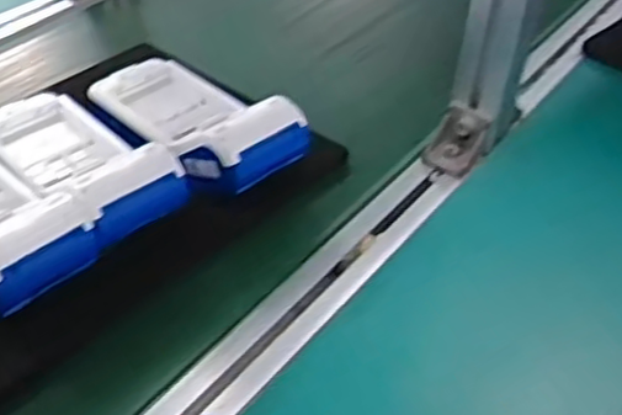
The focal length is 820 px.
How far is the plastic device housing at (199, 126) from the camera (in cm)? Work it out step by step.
Edge pixels: (88, 88), (302, 157)
Real size ≈ 18.1 cm
Size in pixels = √((302 - 88)² + (157 - 88)²) = 225 px
Depth = focal length × real size / size in pixels = 820 × 18.1 / 225 = 66.0 cm
